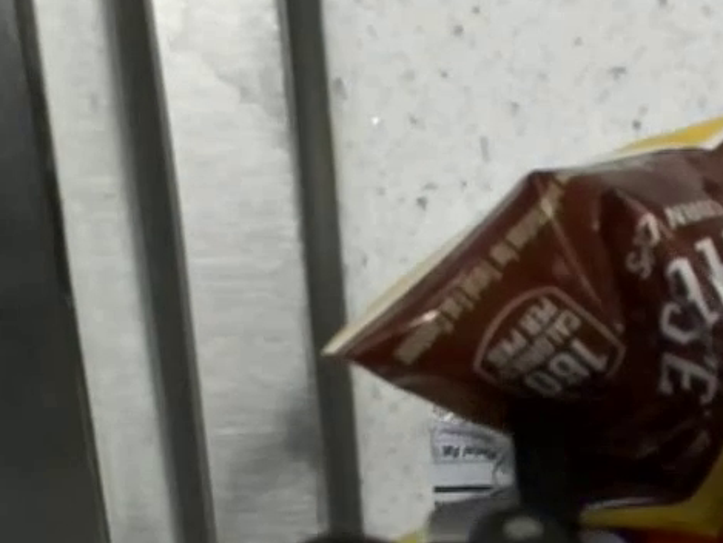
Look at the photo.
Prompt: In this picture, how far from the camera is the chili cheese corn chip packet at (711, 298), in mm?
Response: About 147 mm

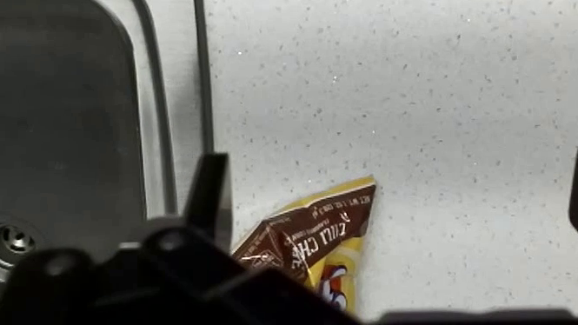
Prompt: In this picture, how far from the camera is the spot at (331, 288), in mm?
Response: About 454 mm

